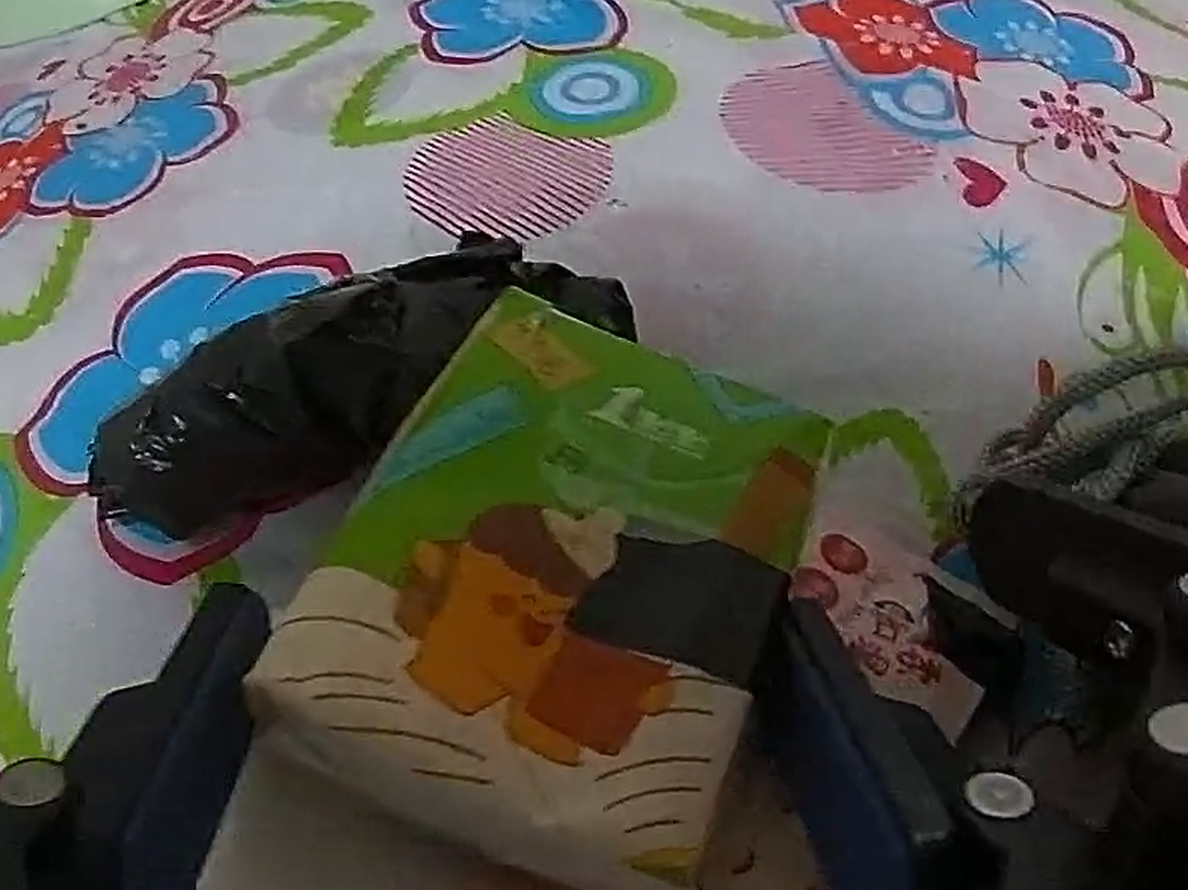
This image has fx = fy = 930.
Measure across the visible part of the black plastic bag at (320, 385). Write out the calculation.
Actual size: about 9.4 cm
Endpoints: (95, 496), (564, 267)
Size in the image = sqrt((564 - 95)^2 + (496 - 267)^2) = 522 px
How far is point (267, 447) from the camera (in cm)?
15.2
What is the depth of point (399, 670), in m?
0.09
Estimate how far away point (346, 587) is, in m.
0.10
